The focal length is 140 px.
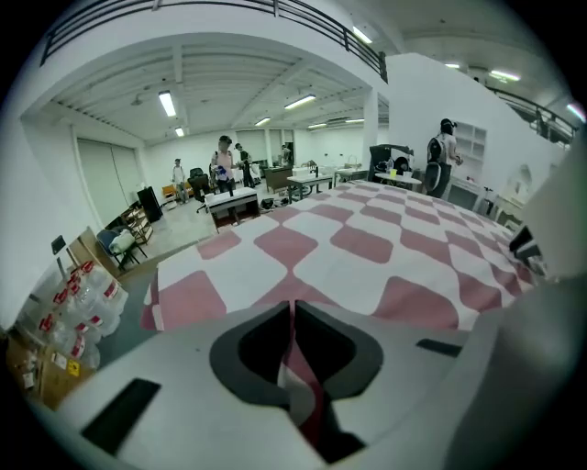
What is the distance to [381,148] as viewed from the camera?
6.345 feet

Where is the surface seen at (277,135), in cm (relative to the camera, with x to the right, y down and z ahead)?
(-67.9, -430.6, 526.7)

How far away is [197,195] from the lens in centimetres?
295.4

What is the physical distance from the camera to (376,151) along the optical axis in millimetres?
1930

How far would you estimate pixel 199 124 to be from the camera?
340.3 cm

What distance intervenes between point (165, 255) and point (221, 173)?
154.0 centimetres

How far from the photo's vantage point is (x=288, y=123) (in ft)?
16.472

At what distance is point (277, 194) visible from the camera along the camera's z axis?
4.123m

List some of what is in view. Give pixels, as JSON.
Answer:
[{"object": "tablecloth", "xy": [367, 243]}]

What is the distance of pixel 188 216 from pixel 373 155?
14.306 feet

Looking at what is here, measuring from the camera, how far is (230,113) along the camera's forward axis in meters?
3.346

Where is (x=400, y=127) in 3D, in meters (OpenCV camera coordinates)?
(2.622, -2.612, 2.349)

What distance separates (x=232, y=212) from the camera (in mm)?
1793

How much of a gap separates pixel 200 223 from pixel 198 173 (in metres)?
1.167
